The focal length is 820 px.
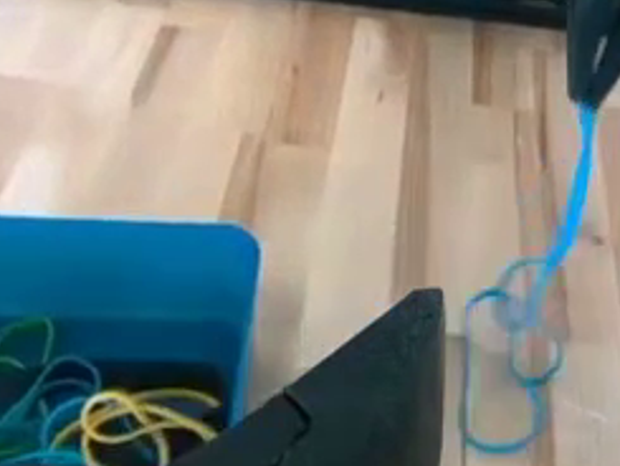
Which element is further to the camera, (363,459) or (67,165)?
(67,165)

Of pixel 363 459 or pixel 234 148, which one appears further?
pixel 234 148

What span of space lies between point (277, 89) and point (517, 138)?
0.534 ft

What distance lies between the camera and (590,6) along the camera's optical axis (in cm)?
30.8

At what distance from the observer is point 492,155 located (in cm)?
51.8

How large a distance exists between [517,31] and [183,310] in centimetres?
33.1

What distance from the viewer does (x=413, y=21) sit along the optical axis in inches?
23.84

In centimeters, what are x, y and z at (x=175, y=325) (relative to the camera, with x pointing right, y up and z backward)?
(-6.4, -4.6, -43.9)

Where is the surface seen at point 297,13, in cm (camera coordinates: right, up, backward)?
(-0.7, 16.1, -61.0)

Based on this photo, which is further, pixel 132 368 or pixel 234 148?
pixel 234 148

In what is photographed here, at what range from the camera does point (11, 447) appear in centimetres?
38.2

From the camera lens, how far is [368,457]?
2.59 inches

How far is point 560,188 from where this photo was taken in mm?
498

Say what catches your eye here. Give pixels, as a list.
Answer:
- light-blue rubber band (578, 186)

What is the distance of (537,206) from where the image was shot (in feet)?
1.606

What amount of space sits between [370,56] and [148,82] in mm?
148

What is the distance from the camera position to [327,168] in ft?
1.680

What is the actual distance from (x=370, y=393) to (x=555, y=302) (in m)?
0.393
